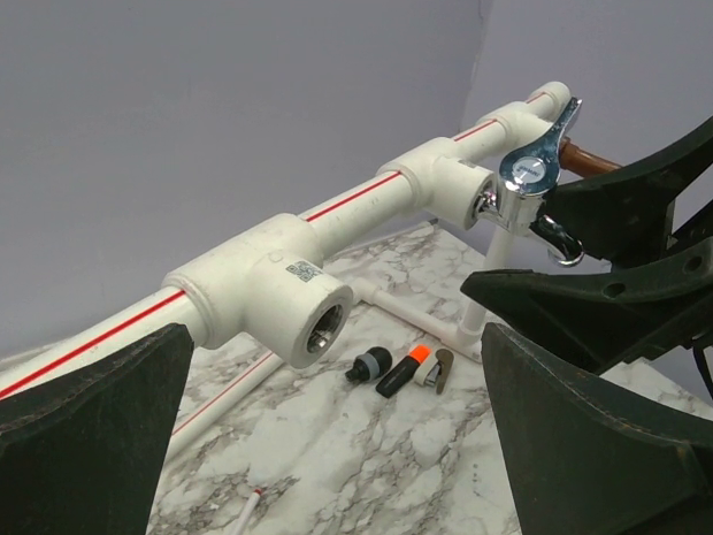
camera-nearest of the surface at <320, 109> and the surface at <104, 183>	The surface at <104, 183>.
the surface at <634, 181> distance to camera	26 cm.
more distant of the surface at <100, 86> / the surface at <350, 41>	The surface at <350, 41>.
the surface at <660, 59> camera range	67 cm.
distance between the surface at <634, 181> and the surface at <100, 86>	52 cm.
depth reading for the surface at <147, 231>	66 cm.
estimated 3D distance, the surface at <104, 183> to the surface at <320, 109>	31 cm.
